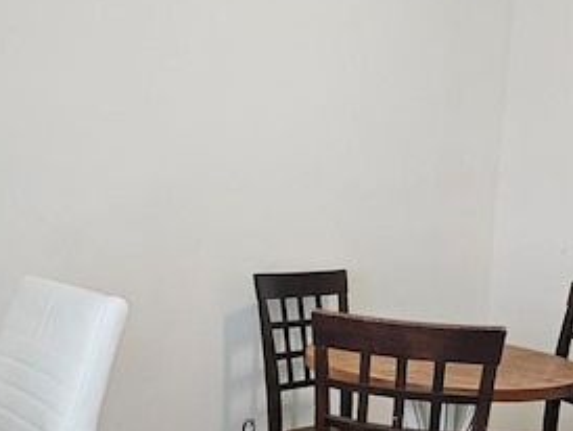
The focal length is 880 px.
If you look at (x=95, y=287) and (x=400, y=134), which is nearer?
(x=95, y=287)

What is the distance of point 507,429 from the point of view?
3913 millimetres

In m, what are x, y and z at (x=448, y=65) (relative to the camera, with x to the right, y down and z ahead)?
(0.65, -0.60, 3.70)

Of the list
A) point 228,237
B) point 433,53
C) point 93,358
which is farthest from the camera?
point 433,53

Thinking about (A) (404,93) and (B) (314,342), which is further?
(A) (404,93)

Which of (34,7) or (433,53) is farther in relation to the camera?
(433,53)

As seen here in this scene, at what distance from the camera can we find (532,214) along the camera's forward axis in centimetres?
382

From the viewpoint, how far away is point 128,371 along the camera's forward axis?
2.83 m

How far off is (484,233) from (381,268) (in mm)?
616

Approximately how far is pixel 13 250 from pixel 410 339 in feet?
4.01

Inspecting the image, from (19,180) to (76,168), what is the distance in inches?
7.4

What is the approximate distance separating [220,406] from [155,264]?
59 centimetres

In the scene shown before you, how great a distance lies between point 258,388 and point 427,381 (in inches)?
38.6

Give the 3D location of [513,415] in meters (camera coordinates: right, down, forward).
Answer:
(0.99, 0.88, 3.89)

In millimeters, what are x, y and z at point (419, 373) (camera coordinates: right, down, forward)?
(359, 433, 2409)

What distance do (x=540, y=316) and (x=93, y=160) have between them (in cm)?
206

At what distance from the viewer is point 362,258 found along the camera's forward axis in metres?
3.48

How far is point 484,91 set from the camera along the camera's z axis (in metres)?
3.84

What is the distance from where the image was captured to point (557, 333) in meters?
3.69

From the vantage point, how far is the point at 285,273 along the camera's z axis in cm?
316

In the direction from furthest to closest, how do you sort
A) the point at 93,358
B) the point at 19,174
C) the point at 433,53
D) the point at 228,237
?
the point at 433,53
the point at 228,237
the point at 19,174
the point at 93,358

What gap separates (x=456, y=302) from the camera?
383 cm

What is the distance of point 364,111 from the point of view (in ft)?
11.2
